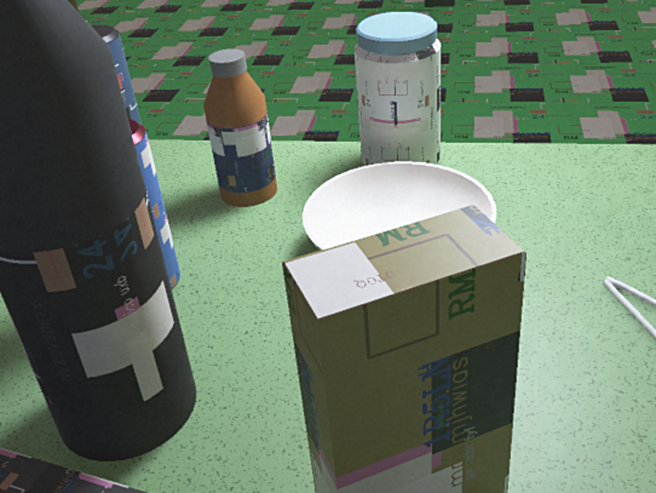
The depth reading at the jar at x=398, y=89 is six hundred thirty-five millimetres.
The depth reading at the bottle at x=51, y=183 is three hundred forty-seven millimetres.
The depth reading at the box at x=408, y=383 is three hundred fifteen millimetres.
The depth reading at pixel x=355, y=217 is six hundred thirty-two millimetres.
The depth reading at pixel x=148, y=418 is four hundred forty-six millimetres.
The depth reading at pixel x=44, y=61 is three hundred twenty-five millimetres.
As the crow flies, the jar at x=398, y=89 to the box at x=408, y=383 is three hundred seventy-three millimetres.
